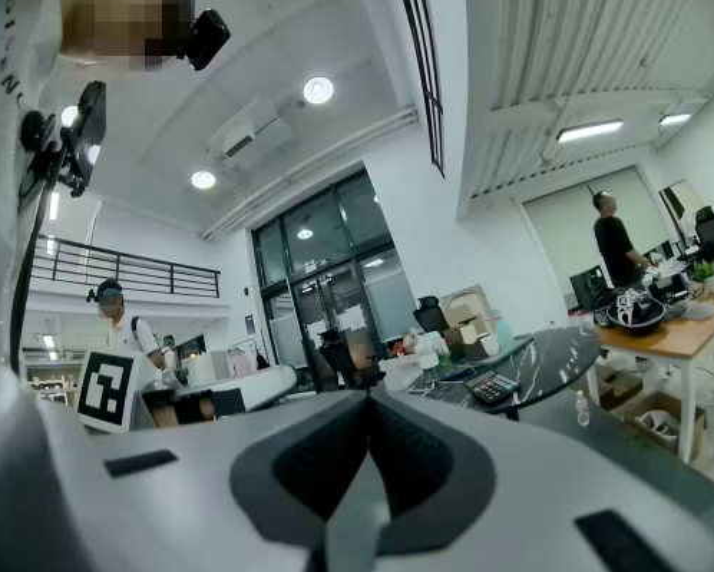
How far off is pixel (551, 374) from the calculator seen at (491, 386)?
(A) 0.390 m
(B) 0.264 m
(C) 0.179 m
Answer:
C
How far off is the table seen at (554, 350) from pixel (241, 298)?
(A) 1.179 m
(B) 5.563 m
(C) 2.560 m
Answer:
B
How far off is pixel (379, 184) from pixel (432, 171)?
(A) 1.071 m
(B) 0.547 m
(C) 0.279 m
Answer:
A
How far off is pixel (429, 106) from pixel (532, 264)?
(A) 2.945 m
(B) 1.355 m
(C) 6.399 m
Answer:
A
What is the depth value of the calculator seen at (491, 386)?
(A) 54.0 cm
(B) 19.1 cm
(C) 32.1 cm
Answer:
A
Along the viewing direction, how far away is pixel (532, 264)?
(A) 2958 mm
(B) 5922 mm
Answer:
A
